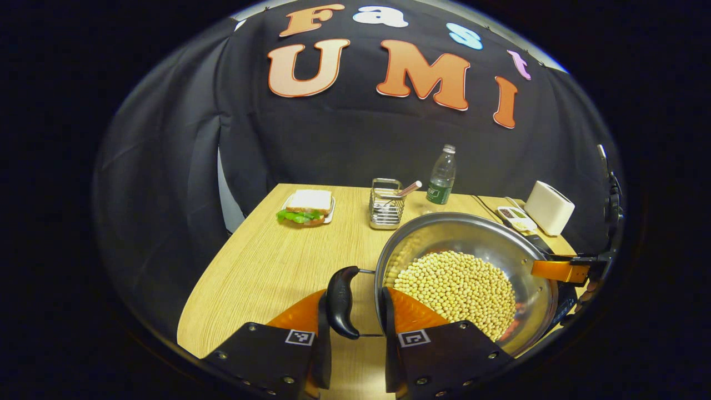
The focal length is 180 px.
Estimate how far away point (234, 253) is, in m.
0.288
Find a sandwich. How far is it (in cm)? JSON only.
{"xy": [307, 209], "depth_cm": 38.7}
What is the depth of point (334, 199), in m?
0.497
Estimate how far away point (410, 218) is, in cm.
45.5
